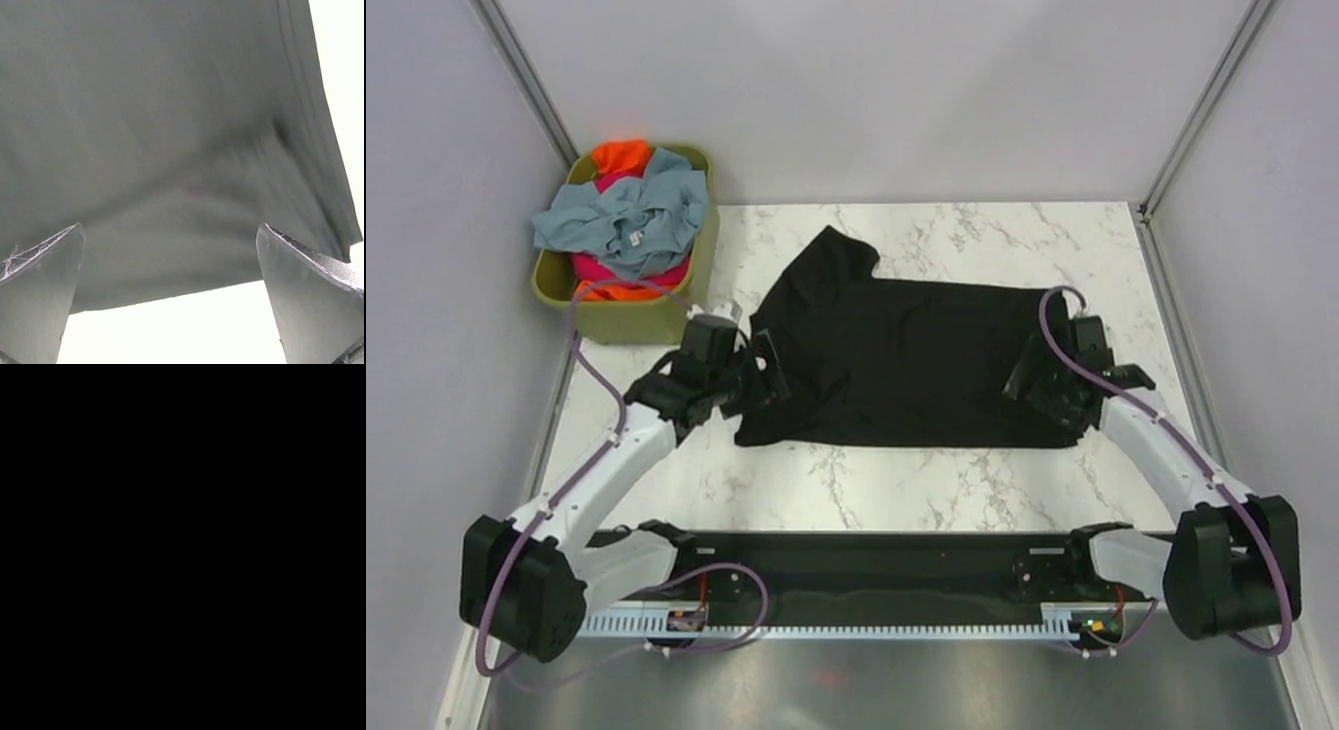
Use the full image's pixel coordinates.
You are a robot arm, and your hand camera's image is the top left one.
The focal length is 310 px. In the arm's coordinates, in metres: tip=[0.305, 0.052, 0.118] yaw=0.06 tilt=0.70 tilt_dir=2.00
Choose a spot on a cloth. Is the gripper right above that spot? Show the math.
Cloth: pixel (144, 142)
Where the gripper would land: (208, 188)
Offset right in the image ≈ -0.054 m
Offset up in the image ≈ 0.036 m
Image right, in the arm's axes = (cos(yaw), sin(yaw)) = (cos(0.06), sin(0.06)) = (0.998, 0.060)
Image up, in the arm's axes = (-sin(yaw), cos(yaw)) = (-0.060, 0.998)
Move = offset right × image right + offset up × image up = -0.054 × (0.998, 0.060) + 0.036 × (-0.060, 0.998) = (-0.056, 0.033) m
New position = tip + move = (0.305, 0.052) + (-0.056, 0.033) = (0.249, 0.085) m
Distance to move = √((-0.056)² + 0.033²) = 0.065 m
Lined up (within 0.02 m)? 0.065 ≥ 0.02, so no
